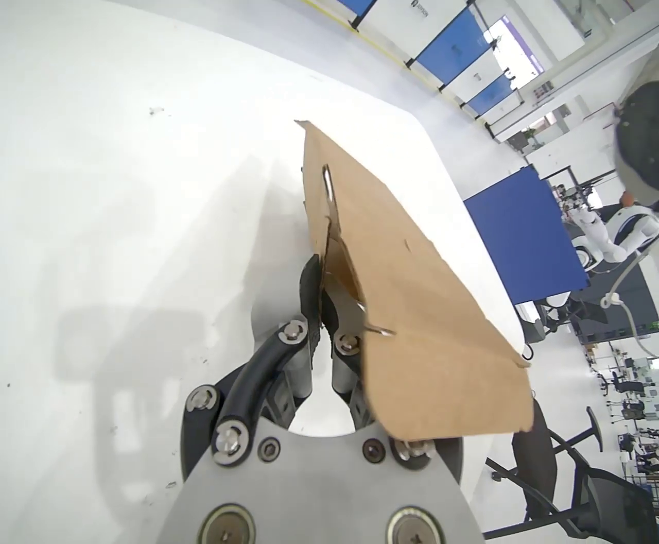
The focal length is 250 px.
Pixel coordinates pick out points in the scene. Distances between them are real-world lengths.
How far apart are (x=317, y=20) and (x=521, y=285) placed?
2.75m

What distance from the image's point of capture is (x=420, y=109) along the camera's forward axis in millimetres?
3135

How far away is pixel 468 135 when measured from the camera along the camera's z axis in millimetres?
4307

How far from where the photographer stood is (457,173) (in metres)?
3.21

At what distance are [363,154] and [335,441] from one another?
381mm

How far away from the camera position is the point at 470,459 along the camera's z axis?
0.28m

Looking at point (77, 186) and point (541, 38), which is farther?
point (541, 38)

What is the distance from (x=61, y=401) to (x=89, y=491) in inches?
1.74

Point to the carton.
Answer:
(412, 308)

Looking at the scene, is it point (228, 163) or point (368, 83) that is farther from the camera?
point (368, 83)

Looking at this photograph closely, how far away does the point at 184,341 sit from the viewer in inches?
5.88

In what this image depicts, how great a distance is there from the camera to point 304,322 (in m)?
0.09

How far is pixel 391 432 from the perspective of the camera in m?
0.06

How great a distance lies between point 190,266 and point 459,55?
518.9 centimetres

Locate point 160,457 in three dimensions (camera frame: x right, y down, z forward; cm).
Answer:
(-8.5, 9.5, 12.4)

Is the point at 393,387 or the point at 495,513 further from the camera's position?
the point at 495,513

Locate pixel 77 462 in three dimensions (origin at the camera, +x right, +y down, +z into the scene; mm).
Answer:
(-114, 87, 103)

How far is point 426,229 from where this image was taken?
40.6cm
